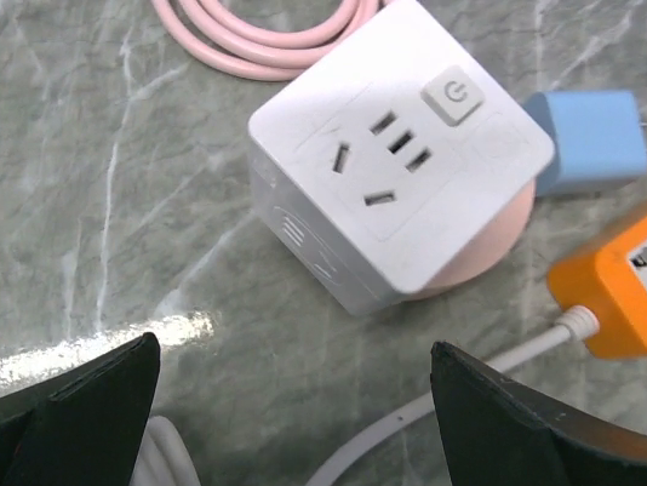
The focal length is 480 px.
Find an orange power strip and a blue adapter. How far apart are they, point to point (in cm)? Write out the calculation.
Orange power strip: at (641, 273), depth ≈ 18.4 cm
Blue adapter: at (593, 139), depth ≈ 19.6 cm
Difference in the image plane ≈ 5.7 cm
Depth difference = 19.6 - 18.4 = 1.2 cm
Distance = sqrt(difference in the image plane^2 + depth difference^2) = sqrt(5.7^2 + 1.2^2) = 5.8 cm
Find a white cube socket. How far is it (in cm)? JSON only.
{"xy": [393, 159], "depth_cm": 11.5}
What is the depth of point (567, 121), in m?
0.196
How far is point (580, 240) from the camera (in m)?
0.218
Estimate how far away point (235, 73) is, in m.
0.205
